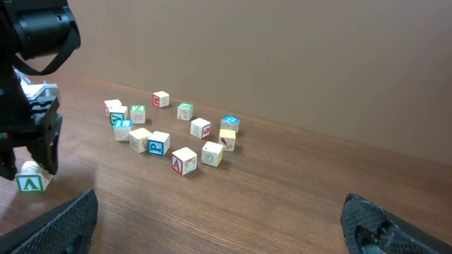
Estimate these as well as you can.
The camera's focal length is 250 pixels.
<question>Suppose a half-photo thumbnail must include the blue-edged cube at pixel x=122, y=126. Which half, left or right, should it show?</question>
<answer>Left</answer>
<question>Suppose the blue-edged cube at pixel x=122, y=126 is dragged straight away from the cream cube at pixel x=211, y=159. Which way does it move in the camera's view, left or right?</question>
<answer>Left</answer>
